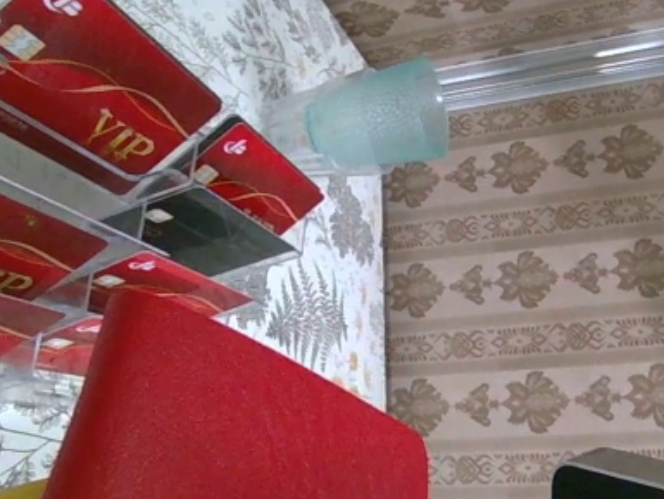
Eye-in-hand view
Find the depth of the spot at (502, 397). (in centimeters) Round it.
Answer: around 74 cm
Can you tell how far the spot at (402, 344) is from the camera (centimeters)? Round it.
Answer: around 81 cm
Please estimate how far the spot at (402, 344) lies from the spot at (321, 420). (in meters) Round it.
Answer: around 0.71 m
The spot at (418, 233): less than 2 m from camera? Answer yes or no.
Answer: yes
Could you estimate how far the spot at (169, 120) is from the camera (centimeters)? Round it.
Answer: around 26 cm
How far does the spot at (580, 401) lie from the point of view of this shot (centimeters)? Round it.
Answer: around 70 cm
